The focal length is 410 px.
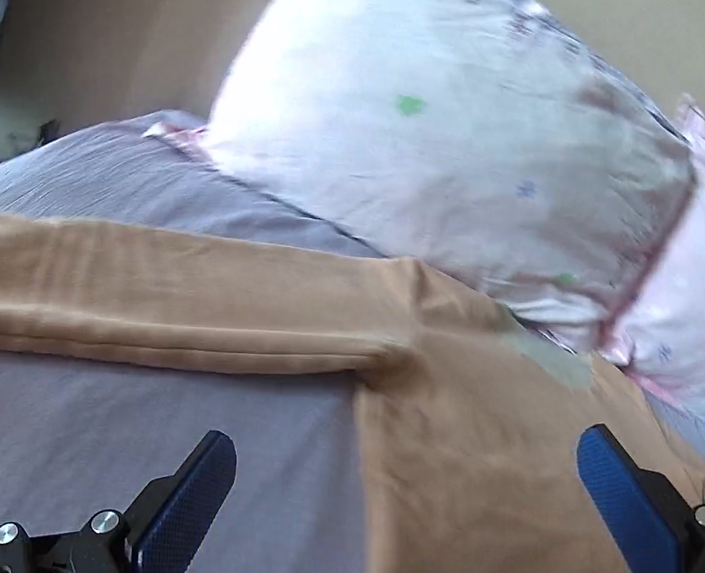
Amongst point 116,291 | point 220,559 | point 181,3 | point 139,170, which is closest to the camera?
point 220,559

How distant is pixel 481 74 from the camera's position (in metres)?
0.352

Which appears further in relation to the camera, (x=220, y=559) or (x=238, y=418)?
(x=238, y=418)

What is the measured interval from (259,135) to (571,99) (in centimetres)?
32.1

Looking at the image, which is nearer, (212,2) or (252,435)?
(252,435)

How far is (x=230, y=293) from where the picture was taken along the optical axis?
10.25 inches

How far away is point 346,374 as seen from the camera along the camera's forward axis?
0.812 ft

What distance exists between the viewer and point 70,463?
0.417ft

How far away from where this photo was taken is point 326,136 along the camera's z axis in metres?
0.371

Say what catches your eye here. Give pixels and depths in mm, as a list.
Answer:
- floral pillows (461,145): 364 mm
- tan garment (476,480): 216 mm
- beige wall (141,10): 466 mm
- lilac bed sheet (74,448): 133 mm

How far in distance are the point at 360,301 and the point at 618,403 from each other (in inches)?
13.75

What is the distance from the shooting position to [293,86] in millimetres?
367

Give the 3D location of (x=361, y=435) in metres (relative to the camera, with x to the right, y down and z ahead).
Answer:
(0.004, 0.082, 0.217)

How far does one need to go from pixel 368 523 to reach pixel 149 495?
127 millimetres

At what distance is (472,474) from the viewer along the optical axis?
21.9 cm

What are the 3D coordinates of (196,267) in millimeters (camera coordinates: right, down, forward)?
(-105, -13, 265)

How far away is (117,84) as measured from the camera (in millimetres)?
531

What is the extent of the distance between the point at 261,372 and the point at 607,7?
63.1 centimetres
